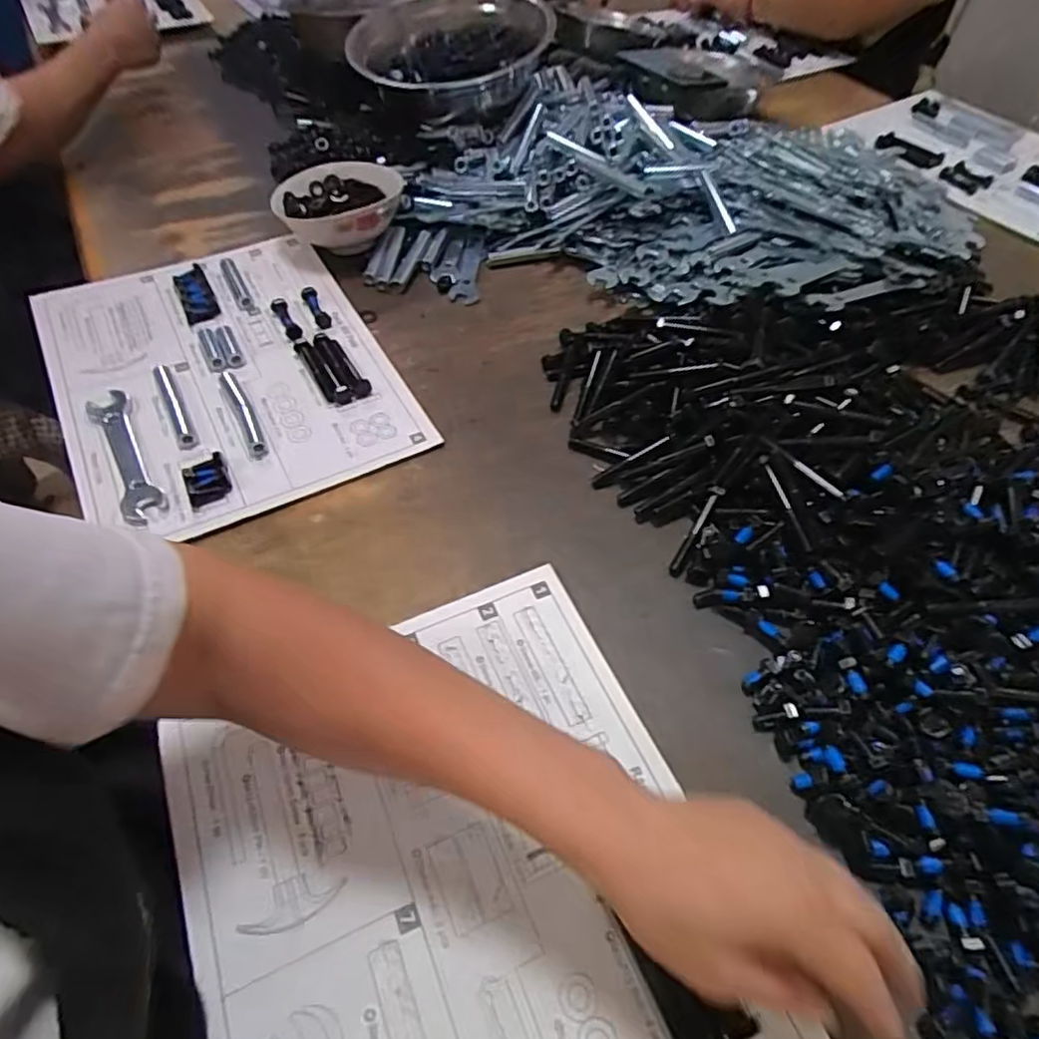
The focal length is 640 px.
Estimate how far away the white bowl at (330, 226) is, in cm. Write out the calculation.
Edge pixels: (270, 202), (400, 202)
Real span ≈ 14.8 cm
Span in the image = 400 − 270 = 130 px
Distance from the camera = focal length × real span / span in the image = 640 × 14.8 / 130 = 72.9 cm
